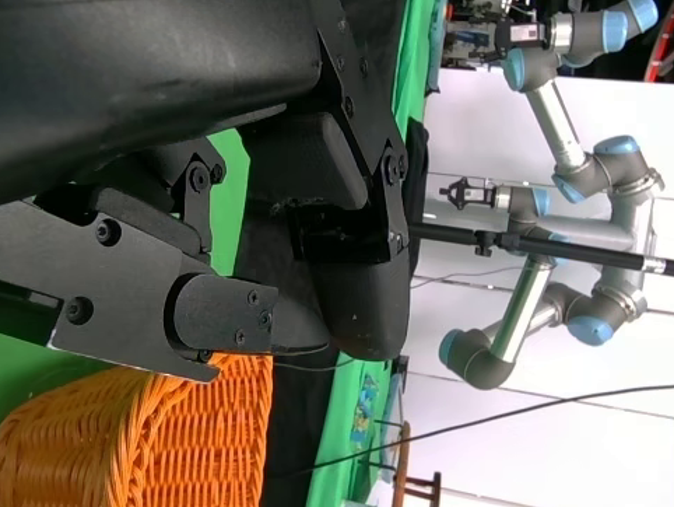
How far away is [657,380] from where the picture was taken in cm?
203.8

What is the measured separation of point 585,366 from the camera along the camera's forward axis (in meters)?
2.082

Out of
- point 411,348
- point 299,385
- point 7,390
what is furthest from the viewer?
point 411,348

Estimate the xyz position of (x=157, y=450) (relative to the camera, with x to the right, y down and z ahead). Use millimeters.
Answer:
(-123, 135, 378)

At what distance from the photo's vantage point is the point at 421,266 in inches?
83.27

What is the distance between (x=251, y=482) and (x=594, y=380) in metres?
2.005

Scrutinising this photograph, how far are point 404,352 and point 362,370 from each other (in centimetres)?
124.5

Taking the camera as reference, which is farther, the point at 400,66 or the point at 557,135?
the point at 557,135

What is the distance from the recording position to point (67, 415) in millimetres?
241

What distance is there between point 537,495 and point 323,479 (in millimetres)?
1557

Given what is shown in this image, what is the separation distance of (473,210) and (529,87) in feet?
1.241

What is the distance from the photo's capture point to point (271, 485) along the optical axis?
0.896m

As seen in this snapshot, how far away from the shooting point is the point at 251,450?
1.287 feet

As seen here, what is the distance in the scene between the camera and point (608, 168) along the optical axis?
168.3 cm

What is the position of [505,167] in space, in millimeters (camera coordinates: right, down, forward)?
(643, -328, 2092)

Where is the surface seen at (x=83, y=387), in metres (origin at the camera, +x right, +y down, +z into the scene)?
(-0.125, 0.066, 0.269)

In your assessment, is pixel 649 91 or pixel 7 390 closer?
pixel 7 390

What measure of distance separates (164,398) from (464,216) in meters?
1.478

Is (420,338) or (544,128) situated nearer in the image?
(544,128)

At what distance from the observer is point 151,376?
22.8cm

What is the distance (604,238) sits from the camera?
1.723 meters

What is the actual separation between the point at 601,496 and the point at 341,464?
5.351 ft

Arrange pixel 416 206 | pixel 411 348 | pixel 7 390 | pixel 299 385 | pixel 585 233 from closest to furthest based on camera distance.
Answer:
pixel 7 390, pixel 299 385, pixel 416 206, pixel 585 233, pixel 411 348
